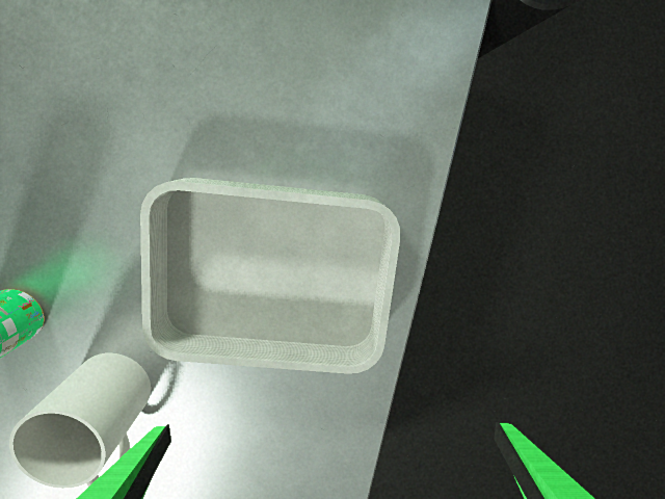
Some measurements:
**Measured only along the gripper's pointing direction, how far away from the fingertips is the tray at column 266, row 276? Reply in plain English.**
27.1 centimeters in the pointing direction.

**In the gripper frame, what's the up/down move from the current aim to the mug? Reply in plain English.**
Around 19.6 centimeters down, I think.

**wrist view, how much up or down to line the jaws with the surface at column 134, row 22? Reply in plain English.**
17.0 centimeters up in the tool frame.

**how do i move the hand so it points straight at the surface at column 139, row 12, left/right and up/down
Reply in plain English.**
15.8 centimeters to the left and 17.7 centimeters up, roughly.

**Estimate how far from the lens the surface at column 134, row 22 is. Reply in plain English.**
32.5 centimeters.

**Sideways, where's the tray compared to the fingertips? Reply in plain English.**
6.3 centimeters to the left, more or less.

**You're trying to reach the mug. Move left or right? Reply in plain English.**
Pretty sure it's left.

